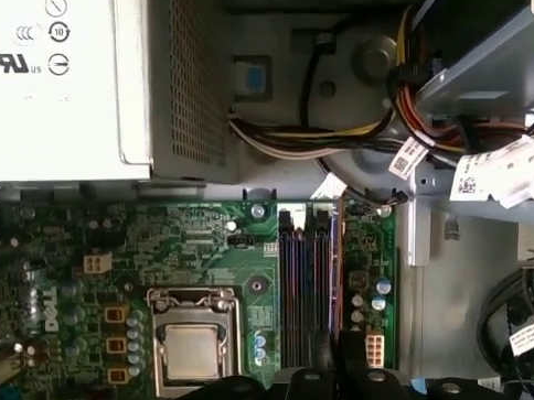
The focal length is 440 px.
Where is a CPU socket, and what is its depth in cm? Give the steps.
Position in the image: (196, 319)
Edges: (154, 343), (241, 340)
Size in the image = sqrt((241 - 154)**2 + (343 - 340)**2) = 87 px
Real size ~ 5.0 cm
Distance = focal length * real size / size in the image = 440 * 5.0 / 87 = 25.3 cm
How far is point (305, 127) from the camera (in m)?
0.247
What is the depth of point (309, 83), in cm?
25.2
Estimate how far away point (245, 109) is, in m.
0.253
